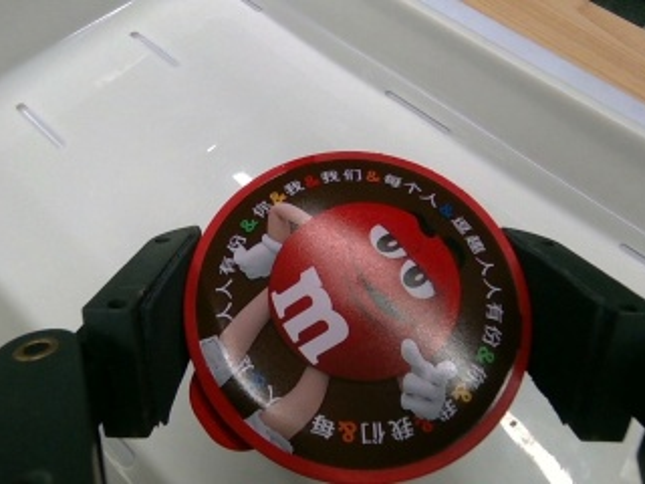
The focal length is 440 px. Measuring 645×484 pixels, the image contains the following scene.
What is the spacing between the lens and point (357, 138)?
0.621 feet

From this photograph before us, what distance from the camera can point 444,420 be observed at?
0.245 feet

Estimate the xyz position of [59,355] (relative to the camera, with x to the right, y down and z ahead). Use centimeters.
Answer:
(-3.8, 1.6, 6.2)

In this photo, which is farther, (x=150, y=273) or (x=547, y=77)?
(x=547, y=77)

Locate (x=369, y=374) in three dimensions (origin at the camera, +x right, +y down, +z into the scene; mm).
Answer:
(8, 23, 77)

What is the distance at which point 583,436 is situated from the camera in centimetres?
7.4

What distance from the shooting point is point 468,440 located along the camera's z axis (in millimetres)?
73

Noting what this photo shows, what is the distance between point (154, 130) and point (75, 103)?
1.58 inches

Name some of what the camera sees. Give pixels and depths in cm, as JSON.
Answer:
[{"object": "round red candy tin", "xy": [357, 311], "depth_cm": 8.1}]

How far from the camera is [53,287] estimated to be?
15.5 cm

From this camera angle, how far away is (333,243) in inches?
3.39

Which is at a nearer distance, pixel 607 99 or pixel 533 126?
pixel 533 126

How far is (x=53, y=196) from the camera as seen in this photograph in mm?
171

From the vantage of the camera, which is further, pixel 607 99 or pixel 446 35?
pixel 607 99

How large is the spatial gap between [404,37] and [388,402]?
0.533 feet

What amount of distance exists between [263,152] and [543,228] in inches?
4.60

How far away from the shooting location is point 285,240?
86 millimetres

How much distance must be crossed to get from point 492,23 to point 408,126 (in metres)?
0.109
